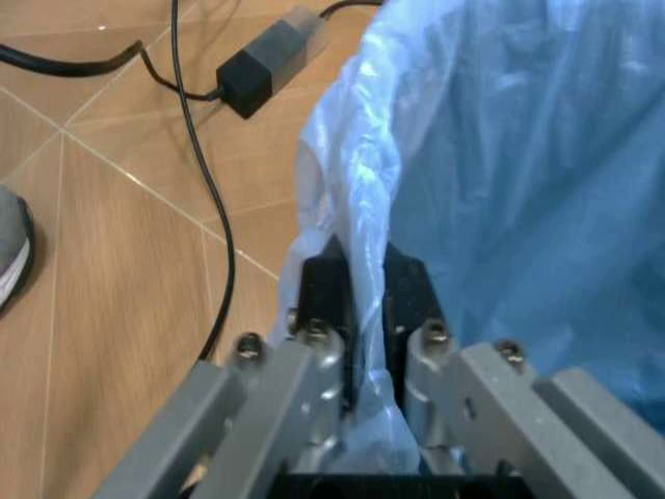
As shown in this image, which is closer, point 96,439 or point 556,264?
point 556,264

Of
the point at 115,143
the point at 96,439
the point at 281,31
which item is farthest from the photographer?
the point at 281,31

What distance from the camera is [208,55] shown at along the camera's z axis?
465mm

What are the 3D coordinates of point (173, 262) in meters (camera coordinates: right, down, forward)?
(-0.161, 0.008, 0.342)

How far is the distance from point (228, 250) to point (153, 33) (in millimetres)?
294

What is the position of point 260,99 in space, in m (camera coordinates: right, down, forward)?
(-0.091, -0.145, 0.428)

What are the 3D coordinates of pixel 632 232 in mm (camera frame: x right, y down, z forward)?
(157, -8, 175)

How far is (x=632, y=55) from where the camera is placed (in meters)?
0.15

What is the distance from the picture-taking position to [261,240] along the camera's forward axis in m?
0.36

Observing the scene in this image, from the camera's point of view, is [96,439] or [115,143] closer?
[96,439]

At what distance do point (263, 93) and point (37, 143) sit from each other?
0.843 feet

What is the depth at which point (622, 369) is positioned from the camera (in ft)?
0.63

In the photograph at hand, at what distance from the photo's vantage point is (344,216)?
4.54 inches

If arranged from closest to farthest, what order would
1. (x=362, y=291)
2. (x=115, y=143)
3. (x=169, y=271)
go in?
(x=362, y=291) < (x=169, y=271) < (x=115, y=143)

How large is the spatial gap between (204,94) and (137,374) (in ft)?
0.90

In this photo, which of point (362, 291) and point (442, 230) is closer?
point (362, 291)

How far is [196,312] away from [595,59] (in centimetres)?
32.3

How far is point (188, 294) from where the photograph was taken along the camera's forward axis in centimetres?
33.1

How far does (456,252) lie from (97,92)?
0.45 meters

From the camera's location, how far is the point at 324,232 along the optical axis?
0.14m

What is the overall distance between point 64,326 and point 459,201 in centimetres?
34.4

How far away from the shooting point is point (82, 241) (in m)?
0.34

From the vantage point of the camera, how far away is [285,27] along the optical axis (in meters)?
0.46
